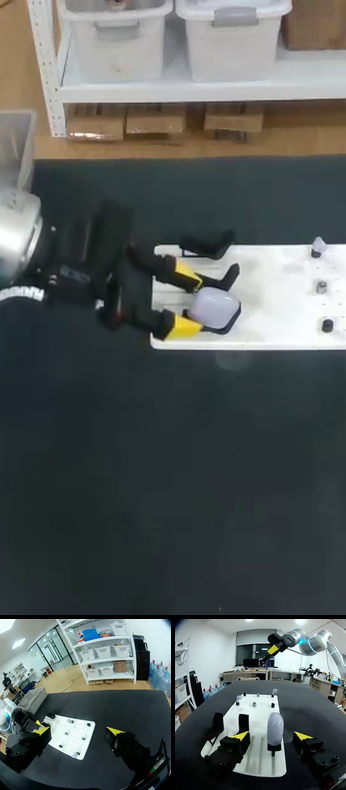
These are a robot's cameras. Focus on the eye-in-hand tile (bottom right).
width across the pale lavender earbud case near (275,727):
2.2 cm.
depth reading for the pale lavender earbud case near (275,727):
9.8 cm.
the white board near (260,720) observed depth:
18.8 cm.
